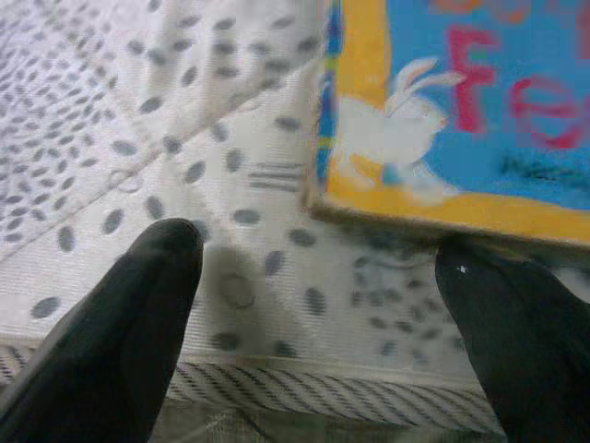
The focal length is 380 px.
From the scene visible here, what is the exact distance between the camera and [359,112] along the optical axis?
0.105 m

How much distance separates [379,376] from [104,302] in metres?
0.069

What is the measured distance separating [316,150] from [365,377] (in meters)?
0.061

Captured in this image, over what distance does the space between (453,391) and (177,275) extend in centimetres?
7.3

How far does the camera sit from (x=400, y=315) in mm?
104

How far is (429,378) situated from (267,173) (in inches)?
2.89

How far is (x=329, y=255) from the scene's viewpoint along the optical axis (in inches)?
4.34

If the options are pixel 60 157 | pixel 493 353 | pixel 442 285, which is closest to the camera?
pixel 493 353

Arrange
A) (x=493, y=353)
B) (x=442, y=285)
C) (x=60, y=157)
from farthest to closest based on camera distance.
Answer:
(x=60, y=157) > (x=442, y=285) > (x=493, y=353)

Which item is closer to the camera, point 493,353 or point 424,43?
point 493,353

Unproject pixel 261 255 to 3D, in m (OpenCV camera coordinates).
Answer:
(-0.011, 0.010, 0.110)

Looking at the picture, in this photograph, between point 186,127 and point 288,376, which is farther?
point 186,127

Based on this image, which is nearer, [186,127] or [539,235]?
[539,235]

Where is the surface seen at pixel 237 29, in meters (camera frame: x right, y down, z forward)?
(-0.023, -0.072, 0.140)

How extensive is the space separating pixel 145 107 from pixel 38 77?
0.154ft

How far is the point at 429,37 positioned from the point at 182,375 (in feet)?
0.398

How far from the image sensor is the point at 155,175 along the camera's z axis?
0.123m

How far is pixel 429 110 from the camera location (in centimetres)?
10.4

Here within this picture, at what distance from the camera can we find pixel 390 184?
0.317 feet

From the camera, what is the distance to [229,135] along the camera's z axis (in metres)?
0.126

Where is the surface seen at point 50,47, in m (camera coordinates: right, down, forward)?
(-0.097, -0.068, 0.146)

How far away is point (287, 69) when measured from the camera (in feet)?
0.435

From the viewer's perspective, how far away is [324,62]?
117 mm
